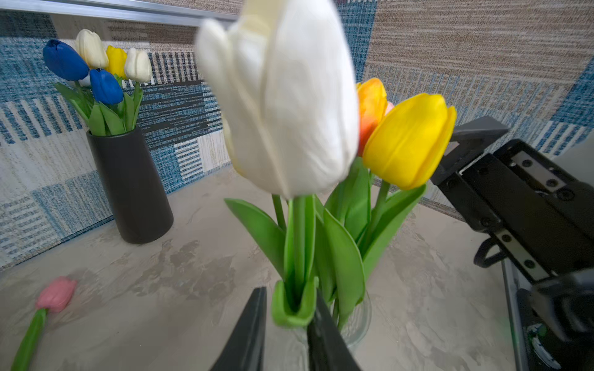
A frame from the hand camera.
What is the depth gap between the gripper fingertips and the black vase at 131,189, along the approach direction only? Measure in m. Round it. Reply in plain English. Along where the gripper points, the separation between its tips and the black vase at 131,189 is 0.27 m.
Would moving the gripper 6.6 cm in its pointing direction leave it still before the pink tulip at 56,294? yes
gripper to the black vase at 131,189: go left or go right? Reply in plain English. With the gripper as reference, the black vase at 131,189 sits to the left.
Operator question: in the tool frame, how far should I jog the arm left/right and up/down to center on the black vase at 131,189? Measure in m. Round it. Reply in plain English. To line the gripper up with the black vase at 131,189 in its own frame, it should move 0.27 m left and 0.09 m down.
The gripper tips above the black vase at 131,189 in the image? No.
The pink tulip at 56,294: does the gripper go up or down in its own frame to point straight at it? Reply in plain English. In the tool frame, the vertical direction toward the pink tulip at 56,294 is down.
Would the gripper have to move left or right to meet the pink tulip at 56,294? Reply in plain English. Relative to the end effector, the pink tulip at 56,294 falls on the left.
